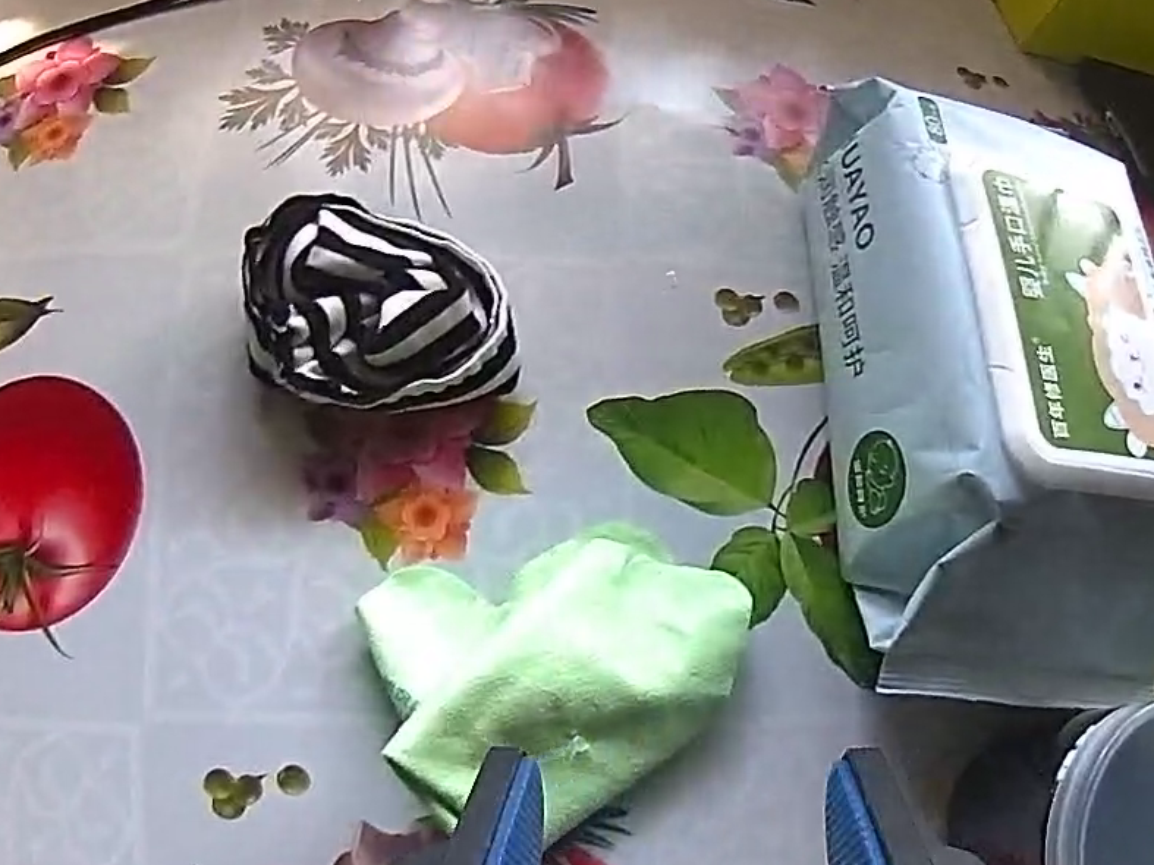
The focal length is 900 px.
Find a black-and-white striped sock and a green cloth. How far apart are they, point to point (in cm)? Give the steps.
Black-and-white striped sock: pixel (368, 313), depth ~ 20.4 cm
Green cloth: pixel (612, 650), depth ~ 20.2 cm
Difference across the image ~ 10.0 cm
Depth difference = 20.4 - 20.2 = 0.2 cm
Distance = sqrt(difference across the image**2 + depth difference**2) = sqrt(10.0**2 + 0.2**2) = 10.0 cm
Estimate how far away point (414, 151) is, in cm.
23.9
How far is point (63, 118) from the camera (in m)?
0.210
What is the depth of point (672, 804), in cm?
21.6
